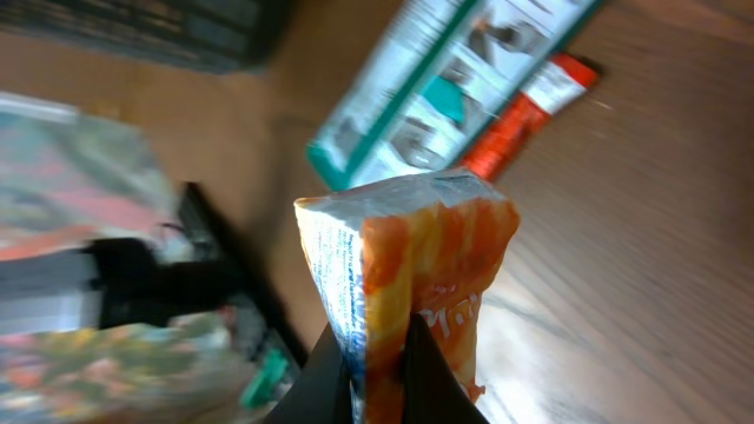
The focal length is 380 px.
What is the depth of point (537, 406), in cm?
25.0
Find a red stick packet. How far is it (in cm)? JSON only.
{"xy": [561, 81], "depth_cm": 23.9}
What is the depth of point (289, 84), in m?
0.453
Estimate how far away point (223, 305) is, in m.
0.455
